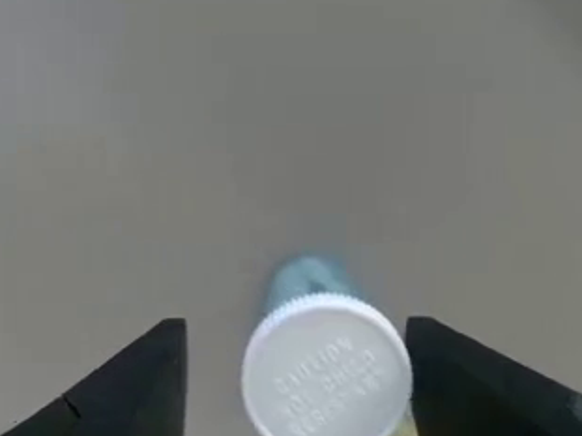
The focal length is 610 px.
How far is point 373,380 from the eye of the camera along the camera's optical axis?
0.11m

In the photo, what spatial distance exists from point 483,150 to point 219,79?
6.7cm

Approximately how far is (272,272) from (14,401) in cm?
7.8

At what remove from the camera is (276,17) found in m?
0.15

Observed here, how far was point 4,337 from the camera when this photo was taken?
0.511 feet

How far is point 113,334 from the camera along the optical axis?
0.512ft

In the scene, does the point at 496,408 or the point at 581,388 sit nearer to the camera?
the point at 496,408

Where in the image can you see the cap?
[403,382]

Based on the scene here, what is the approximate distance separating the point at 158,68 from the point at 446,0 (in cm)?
7.1

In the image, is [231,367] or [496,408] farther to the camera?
[231,367]

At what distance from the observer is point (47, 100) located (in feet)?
0.50

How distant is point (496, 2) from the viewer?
5.94 inches

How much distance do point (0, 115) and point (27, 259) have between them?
37 mm

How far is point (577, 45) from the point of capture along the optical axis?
5.97 inches

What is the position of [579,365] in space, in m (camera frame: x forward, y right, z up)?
(0.158, 0.073, -0.038)

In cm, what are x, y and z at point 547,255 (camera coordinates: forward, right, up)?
(15.5, 6.3, -0.9)

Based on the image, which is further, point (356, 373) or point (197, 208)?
point (197, 208)

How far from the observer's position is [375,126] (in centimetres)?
15.3
